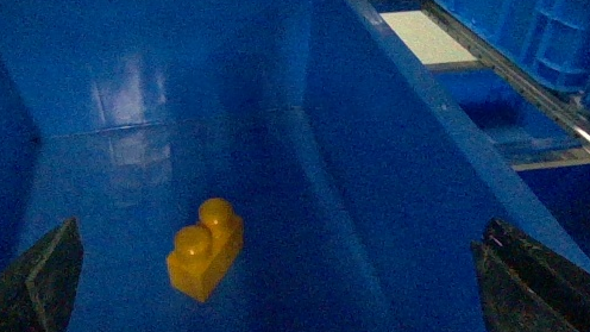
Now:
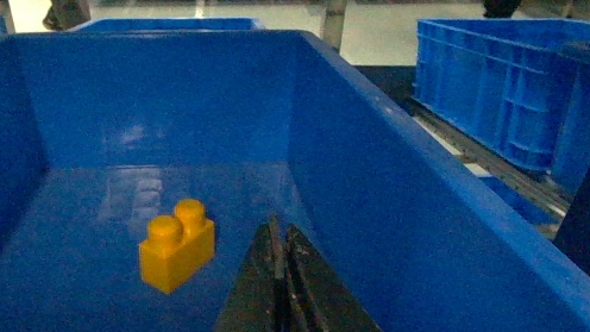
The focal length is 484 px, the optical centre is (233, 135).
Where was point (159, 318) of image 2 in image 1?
[199, 330]
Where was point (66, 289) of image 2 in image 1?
[92, 302]
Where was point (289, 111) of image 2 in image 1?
[306, 53]
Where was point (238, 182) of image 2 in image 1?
[254, 139]
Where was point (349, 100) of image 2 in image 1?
[402, 91]
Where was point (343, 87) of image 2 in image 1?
[392, 70]
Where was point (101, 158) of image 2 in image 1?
[98, 120]
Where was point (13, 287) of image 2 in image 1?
hidden
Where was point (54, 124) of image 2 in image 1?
[39, 90]
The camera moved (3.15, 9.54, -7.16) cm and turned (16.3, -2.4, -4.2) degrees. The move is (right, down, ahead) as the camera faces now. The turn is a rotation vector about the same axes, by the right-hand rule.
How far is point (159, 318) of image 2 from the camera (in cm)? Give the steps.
In image 1: (199, 330)
Lens distortion: small
With the camera's turn undone = (199, 330) rotated by (-16.3, 2.4, 4.2) degrees = (193, 512)
Parallax in y = 512 - 318 = 194 px
Pixels from centre = 512 - 135 = 377 px
Depth = (focal length * move down - pixels from centre * move ahead) / parallax = (484 * 9.54 - 377 * (-7.16)) / 194 = (4617.36 - (-2699.32)) / 194 = 7316.68 / 194 = 37.7 cm
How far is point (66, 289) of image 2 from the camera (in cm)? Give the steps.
In image 1: (92, 302)
Lens distortion: small
With the camera's turn undone = (92, 302) rotated by (-16.3, 2.4, 4.2) degrees = (75, 462)
Parallax in y = 462 - 289 = 173 px
Pixels from centre = 462 - 135 = 327 px
Depth = (focal length * move down - pixels from centre * move ahead) / parallax = (484 * 9.54 - 327 * (-7.16)) / 173 = (4617.36 - (-2341.32)) / 173 = 6958.68 / 173 = 40.2 cm
